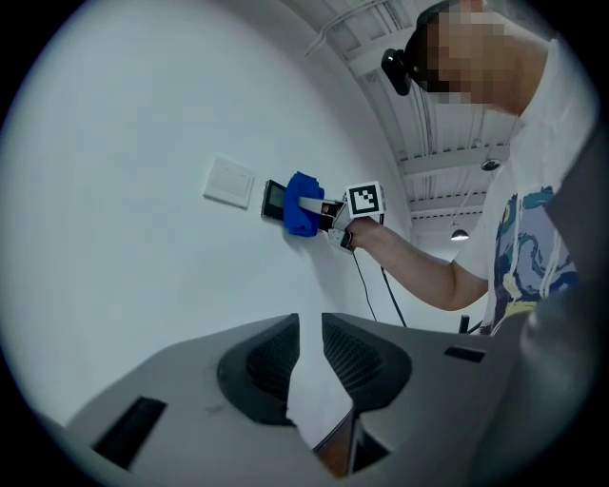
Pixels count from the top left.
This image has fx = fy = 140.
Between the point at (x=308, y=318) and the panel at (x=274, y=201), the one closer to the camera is the panel at (x=274, y=201).
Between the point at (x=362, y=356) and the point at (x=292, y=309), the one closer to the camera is the point at (x=362, y=356).
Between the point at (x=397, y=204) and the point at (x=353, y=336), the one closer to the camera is the point at (x=353, y=336).
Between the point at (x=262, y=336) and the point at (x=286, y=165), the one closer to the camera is the point at (x=262, y=336).
